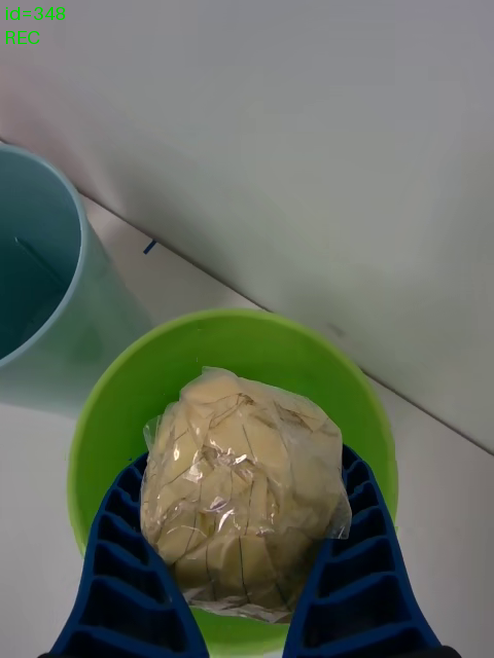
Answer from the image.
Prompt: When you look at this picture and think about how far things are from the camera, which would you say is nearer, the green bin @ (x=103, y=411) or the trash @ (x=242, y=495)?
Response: The trash.

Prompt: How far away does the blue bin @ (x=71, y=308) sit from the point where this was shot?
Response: 9.5 inches.

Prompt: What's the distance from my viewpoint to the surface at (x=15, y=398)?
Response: 11.1 inches.

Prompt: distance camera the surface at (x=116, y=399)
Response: 9.3 inches.

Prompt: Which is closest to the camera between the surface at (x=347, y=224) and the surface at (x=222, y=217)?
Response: The surface at (x=347, y=224).

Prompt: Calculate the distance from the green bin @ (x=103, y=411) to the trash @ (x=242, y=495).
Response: 6.0 inches.

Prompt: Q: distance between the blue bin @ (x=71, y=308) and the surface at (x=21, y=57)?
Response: 10.2 inches.

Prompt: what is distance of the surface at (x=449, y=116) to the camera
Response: 7.1 inches.

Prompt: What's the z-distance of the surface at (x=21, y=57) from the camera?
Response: 13.5 inches.

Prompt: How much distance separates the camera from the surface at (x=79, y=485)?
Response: 8.1 inches.

